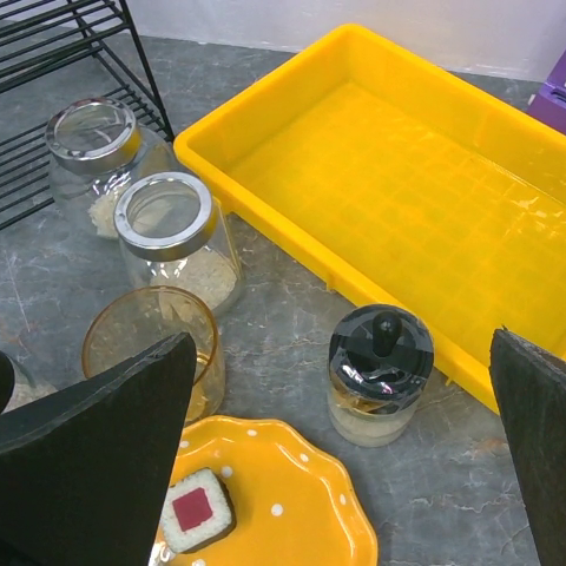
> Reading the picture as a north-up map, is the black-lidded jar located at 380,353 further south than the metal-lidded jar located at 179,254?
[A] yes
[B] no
A
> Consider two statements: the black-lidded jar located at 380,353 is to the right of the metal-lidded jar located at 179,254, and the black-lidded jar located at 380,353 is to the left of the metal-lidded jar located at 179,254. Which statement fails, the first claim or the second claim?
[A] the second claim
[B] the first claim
A
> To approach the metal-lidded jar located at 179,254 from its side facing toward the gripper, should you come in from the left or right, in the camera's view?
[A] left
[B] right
B
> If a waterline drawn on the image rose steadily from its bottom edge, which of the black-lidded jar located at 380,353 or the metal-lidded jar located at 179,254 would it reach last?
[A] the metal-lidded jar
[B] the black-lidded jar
A
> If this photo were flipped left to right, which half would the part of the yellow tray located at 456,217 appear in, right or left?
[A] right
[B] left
B
